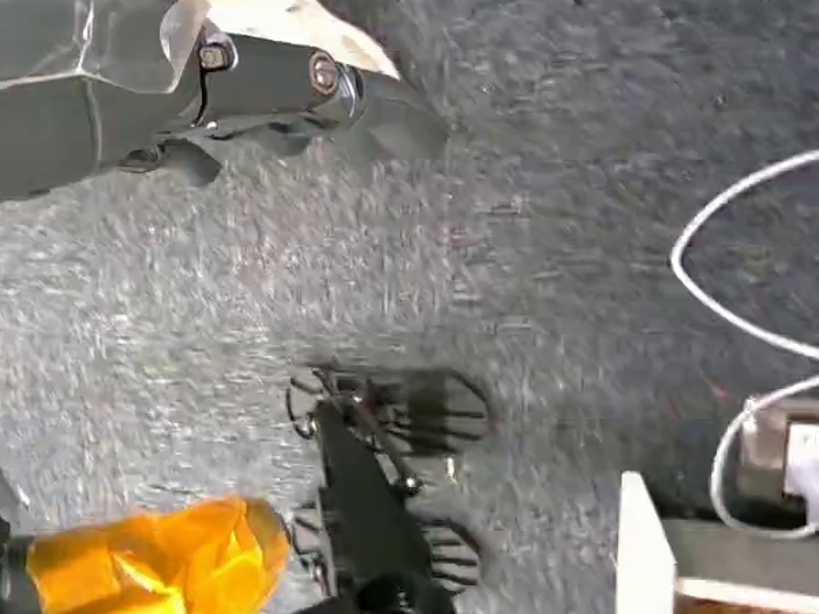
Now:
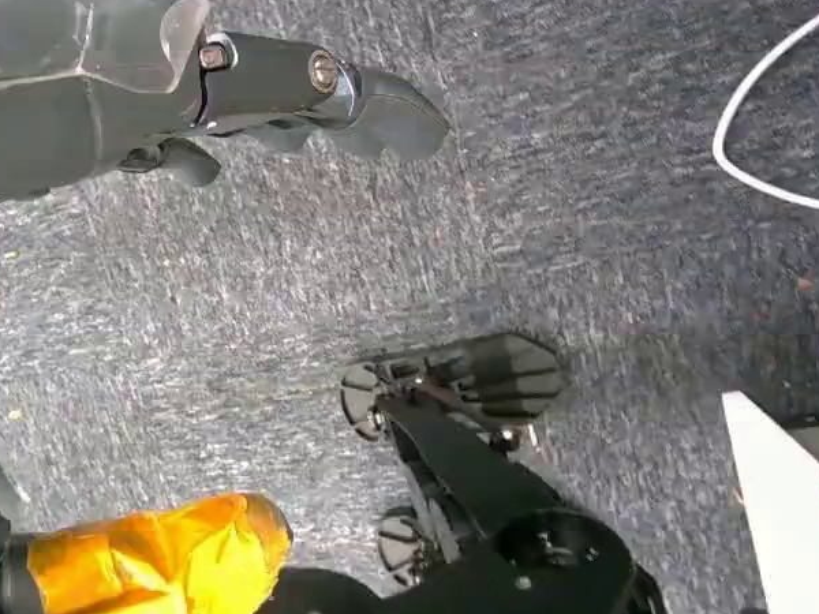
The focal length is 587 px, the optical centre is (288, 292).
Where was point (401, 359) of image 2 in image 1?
[348, 374]
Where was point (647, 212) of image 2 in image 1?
[599, 295]
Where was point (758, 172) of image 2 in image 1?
[705, 285]
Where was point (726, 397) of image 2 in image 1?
[626, 475]
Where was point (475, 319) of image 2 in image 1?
[423, 353]
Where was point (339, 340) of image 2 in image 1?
[296, 341]
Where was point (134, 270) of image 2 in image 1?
[119, 230]
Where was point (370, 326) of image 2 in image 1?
[327, 335]
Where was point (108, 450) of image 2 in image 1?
[65, 388]
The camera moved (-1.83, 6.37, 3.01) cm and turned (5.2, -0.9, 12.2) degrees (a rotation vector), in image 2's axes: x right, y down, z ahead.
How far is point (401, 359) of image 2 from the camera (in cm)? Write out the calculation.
Match in image 1: (348, 374)
Lens distortion: small
Corrected for the turn = (348, 374) rotated by (-5.2, 0.9, -12.2) degrees = (380, 413)
Shift in y = 413 - 359 = 54 px
Pixels from centre = 413 - 292 = 121 px
Depth = (focal length × move down - pixels from centre × move ahead) / shift = (587 × 6.37 - 121 × 3.01) / 54 = (3739.19 - 364.21) / 54 = 3374.98 / 54 = 62.5 cm
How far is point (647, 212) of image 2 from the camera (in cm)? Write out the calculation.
Match in image 1: (599, 295)
Lens distortion: small
Corrected for the turn = (599, 295) rotated by (-5.2, 0.9, -12.2) degrees = (610, 281)
Shift in y = 281 - 212 = 69 px
Pixels from centre = 281 - 292 = -11 px
Depth = (focal length × move down - pixels from centre × move ahead) / shift = (587 × 6.37 - (-11) × 3.01) / 69 = (3739.19 - (-33.11)) / 69 = 3772.3 / 69 = 54.7 cm
